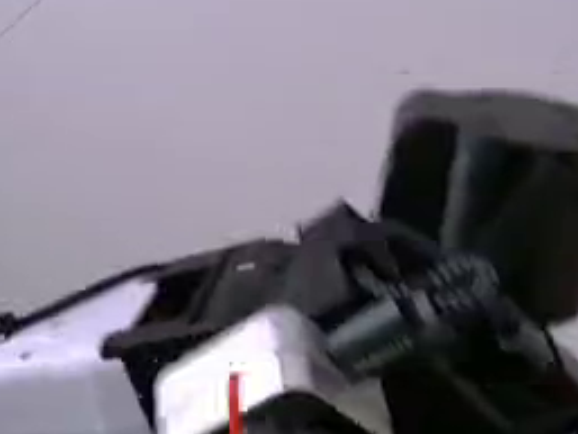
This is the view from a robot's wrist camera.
### farther from camera: the point at (138,50) or the point at (450,423)?
the point at (138,50)

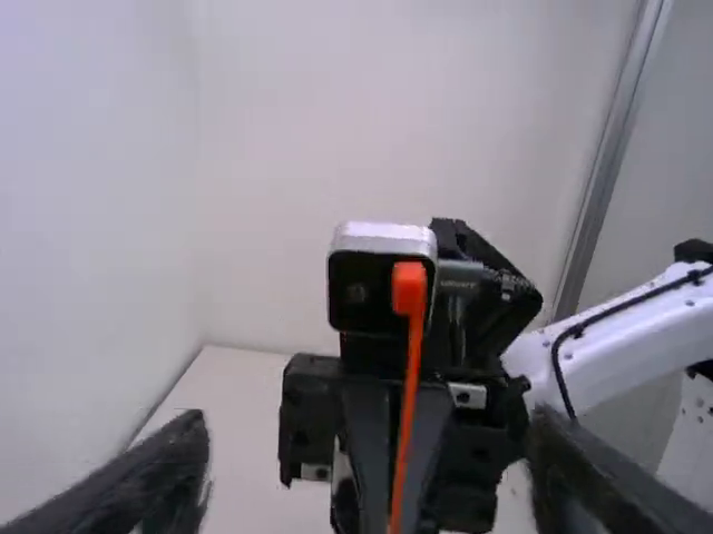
### farther from camera: the point at (470,218) or the point at (224,332)?
the point at (224,332)

